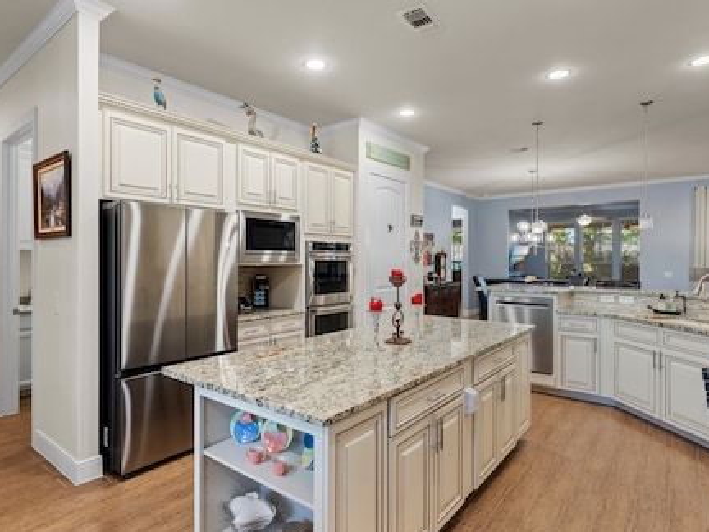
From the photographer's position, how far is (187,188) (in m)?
3.10

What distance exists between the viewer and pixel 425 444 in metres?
1.88

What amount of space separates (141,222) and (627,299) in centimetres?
441

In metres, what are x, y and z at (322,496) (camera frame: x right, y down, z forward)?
(-0.11, 0.74, 1.40)

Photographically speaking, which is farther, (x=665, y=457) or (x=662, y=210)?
(x=662, y=210)

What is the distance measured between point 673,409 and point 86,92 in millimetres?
4603

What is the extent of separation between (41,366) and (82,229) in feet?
3.67

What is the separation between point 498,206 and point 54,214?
9140 millimetres

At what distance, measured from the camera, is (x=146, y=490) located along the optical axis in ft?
8.20

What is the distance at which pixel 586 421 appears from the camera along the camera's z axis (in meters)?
3.72

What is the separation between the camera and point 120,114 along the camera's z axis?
2687mm

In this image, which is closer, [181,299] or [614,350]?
[181,299]

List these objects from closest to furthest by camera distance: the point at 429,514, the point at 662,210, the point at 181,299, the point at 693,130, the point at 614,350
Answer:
the point at 429,514
the point at 181,299
the point at 614,350
the point at 693,130
the point at 662,210

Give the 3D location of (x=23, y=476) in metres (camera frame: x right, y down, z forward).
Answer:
(-2.05, 1.30, 2.59)

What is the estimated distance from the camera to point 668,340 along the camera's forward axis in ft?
11.2

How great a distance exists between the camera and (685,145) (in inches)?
225

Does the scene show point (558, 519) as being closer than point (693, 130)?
Yes

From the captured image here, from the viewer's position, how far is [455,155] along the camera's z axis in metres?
6.23

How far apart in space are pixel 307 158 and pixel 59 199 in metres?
2.15

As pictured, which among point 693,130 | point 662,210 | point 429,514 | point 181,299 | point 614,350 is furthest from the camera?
point 662,210

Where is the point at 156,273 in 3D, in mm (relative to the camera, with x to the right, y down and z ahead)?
(-1277, 45, 2702)

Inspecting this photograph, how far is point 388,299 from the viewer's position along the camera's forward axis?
5.10 meters

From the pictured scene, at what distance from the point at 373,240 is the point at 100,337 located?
295 cm
